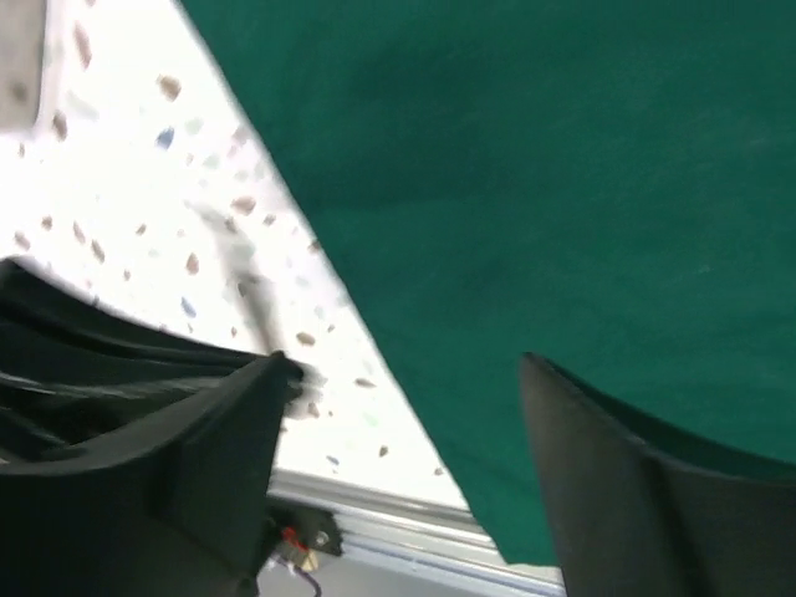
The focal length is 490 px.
**Exercise: find the lateral displacement from the fingertips to the drape at (561,162). A rough figure will do. Spell it out.**
right seventy-nine millimetres

**how far do the fingers have to go forward to get to the drape at (561,162)
A rough figure will do. Spell it out.**
one hundred thirty-two millimetres

